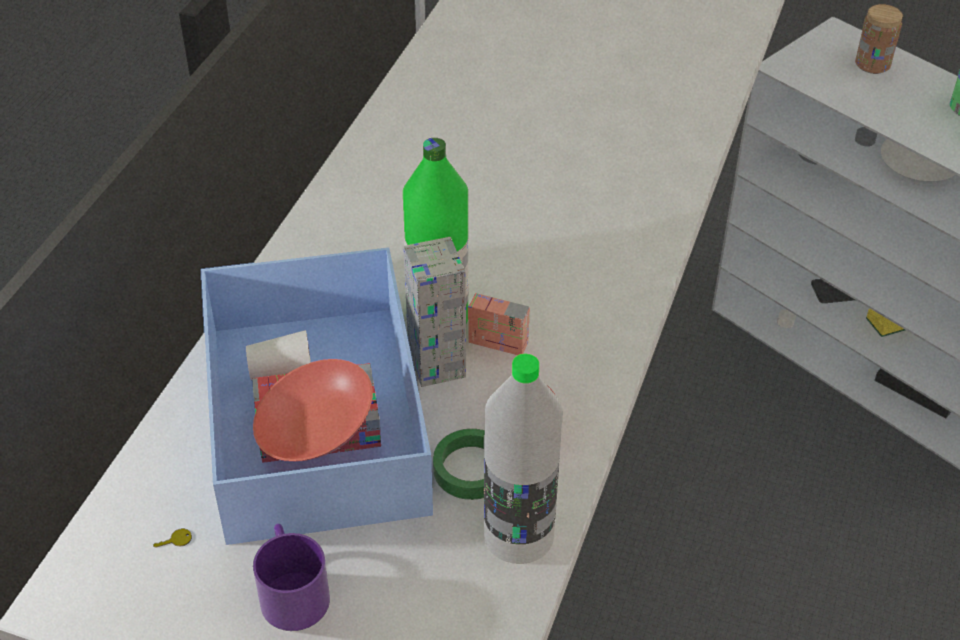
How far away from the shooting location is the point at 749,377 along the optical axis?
3.100 meters

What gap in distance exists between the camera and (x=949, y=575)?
2719 mm

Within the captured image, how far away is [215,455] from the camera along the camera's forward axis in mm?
1642

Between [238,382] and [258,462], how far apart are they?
5.83 inches

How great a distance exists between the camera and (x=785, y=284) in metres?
3.112

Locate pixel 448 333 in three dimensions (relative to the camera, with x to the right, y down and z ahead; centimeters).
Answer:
(-4.2, 1.8, 182.0)

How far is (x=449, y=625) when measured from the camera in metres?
1.609

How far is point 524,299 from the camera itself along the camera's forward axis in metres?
2.003

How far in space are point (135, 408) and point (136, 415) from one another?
0.050ft

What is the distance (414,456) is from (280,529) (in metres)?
0.181

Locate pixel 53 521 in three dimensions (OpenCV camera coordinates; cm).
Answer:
(-63.9, 30.2, 204.1)

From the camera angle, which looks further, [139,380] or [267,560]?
[139,380]

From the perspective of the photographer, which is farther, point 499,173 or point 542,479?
point 499,173

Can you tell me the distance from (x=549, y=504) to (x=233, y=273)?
57.4cm

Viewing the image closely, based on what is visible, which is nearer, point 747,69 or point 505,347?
point 505,347

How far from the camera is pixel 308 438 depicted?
5.627 ft

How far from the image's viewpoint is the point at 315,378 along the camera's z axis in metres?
1.763

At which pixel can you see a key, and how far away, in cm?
[177,538], 169.2 cm
